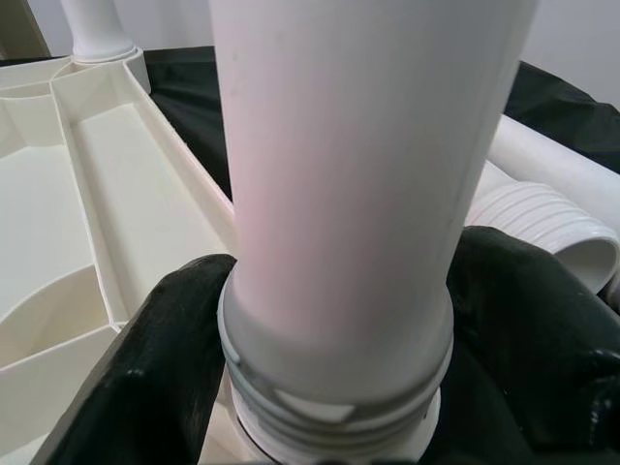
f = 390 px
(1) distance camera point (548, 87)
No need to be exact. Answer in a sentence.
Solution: Point (548, 87) sits about 339 millimeters away.
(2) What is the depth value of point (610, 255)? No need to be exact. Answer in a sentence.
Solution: I'd say 151 millimeters.
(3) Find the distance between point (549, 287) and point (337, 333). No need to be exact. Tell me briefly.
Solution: ~36 millimeters
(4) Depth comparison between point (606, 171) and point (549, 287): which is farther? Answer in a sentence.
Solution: Point (606, 171) is further.
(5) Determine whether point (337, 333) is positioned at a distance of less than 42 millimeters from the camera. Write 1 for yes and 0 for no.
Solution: 0
